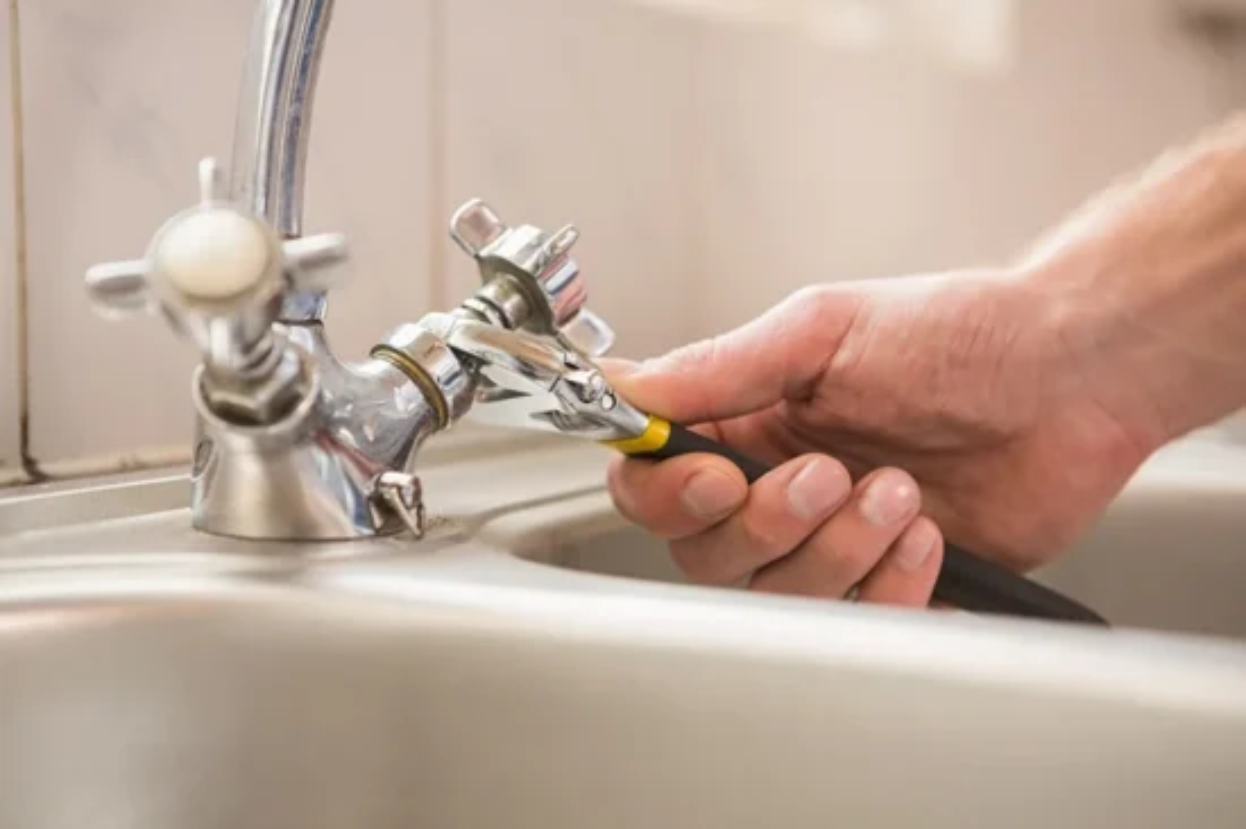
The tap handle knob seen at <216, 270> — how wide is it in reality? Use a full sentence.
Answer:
The true width of the tap handle knob seen at <216, 270> is 2.1 inches.
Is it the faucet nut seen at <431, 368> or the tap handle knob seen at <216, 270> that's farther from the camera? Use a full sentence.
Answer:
Measured from the camera, the farther of the faucet nut seen at <431, 368> and the tap handle knob seen at <216, 270> is the faucet nut.
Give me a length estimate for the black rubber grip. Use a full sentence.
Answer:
From one end to the other, the black rubber grip is roughly 5.1 inches.
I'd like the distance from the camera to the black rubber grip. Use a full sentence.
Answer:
Looking through the camera, the black rubber grip is about 22.4 inches away.
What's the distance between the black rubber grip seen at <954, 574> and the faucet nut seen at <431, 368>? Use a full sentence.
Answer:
The distance separating the black rubber grip seen at <954, 574> and the faucet nut seen at <431, 368> is roughly 6.5 inches.
